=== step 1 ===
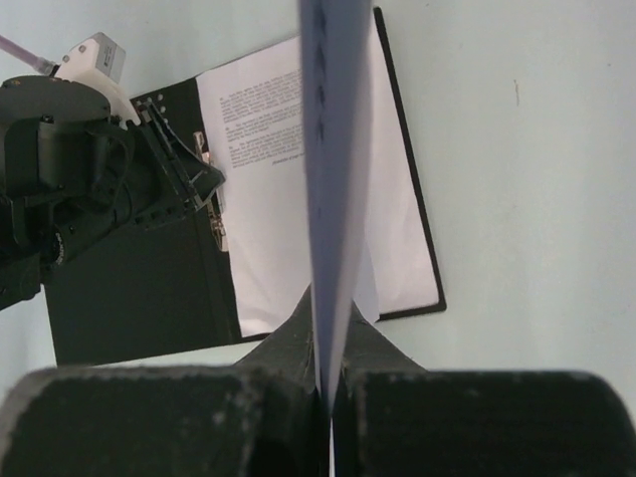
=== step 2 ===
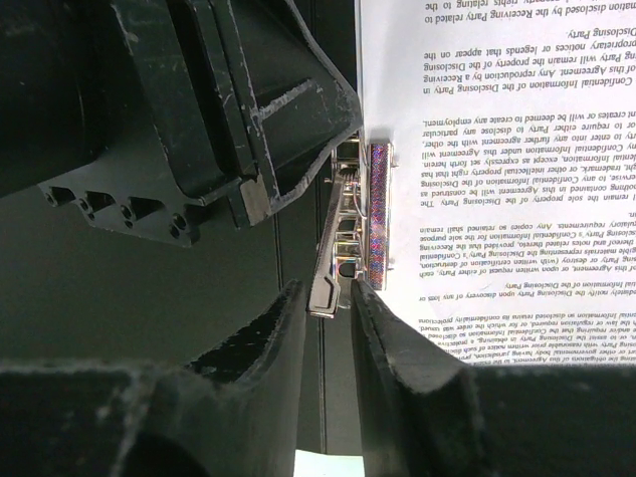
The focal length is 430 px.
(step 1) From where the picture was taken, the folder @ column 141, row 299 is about 520 mm away.
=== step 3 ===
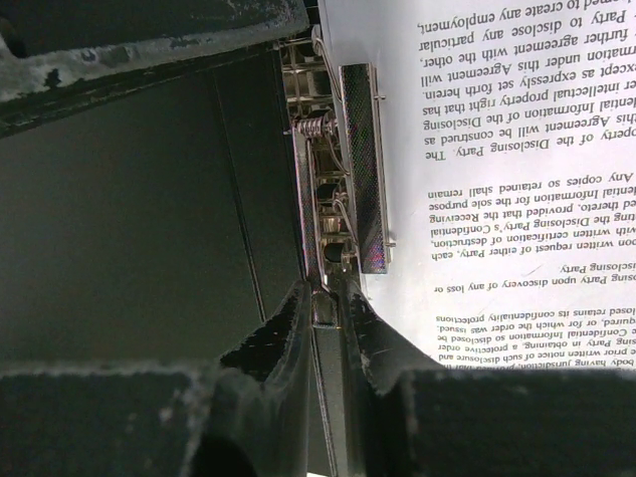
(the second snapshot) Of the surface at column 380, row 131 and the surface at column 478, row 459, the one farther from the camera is the surface at column 380, row 131.
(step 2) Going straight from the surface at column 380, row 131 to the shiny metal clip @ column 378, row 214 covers 37 mm.
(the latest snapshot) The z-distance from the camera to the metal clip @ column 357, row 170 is 139 mm.
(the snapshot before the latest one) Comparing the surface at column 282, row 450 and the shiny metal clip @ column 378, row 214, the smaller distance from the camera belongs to the surface at column 282, row 450.
